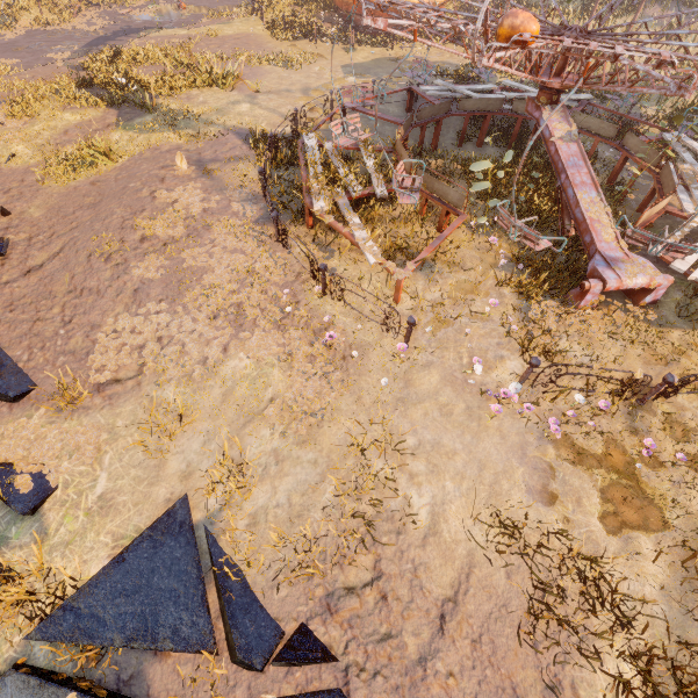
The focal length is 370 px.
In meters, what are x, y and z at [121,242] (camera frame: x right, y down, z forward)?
(-5.05, -2.37, 8.19)

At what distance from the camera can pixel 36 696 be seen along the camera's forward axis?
3.84 m

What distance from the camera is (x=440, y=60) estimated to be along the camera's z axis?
18160 mm

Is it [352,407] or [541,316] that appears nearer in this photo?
[352,407]

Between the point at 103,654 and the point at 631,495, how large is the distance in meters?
6.87

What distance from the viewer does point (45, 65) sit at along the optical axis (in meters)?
15.4

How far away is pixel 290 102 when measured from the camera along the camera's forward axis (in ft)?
46.2

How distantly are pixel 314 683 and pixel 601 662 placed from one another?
3.09 meters

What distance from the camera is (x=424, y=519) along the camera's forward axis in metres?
4.92

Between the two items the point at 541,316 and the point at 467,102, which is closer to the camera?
the point at 541,316

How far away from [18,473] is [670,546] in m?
8.81

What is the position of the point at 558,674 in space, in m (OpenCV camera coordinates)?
(2.36, 3.67, 4.24)

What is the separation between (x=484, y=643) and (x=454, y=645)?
0.39 meters

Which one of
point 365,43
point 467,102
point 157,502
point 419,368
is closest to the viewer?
point 157,502

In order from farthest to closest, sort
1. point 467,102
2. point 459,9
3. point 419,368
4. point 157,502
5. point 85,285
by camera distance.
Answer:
point 459,9 → point 467,102 → point 85,285 → point 419,368 → point 157,502

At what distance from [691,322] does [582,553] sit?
18.5ft

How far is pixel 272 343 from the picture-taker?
21.5 feet

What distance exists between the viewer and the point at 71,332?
23.0 feet

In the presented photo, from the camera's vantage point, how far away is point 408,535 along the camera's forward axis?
4769mm

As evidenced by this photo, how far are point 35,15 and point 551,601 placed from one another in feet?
113

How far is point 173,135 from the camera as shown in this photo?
11817 millimetres

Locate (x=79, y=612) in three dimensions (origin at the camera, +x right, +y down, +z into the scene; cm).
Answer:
(-290, 284, 402)

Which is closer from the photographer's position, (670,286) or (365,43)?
(670,286)
